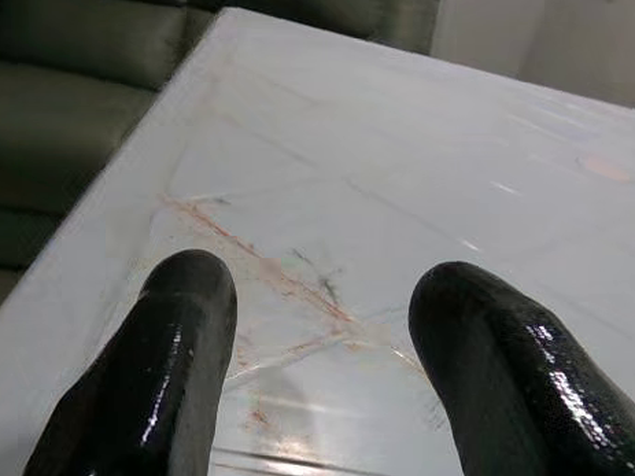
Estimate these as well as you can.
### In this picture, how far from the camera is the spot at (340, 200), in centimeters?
Its depth is about 32.3 cm.

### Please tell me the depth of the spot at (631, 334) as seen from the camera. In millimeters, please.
Somewhere near 272 mm.

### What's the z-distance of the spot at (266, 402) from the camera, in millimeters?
Looks like 181 mm.

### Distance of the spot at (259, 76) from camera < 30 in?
Yes.

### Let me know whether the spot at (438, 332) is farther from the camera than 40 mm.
Yes.

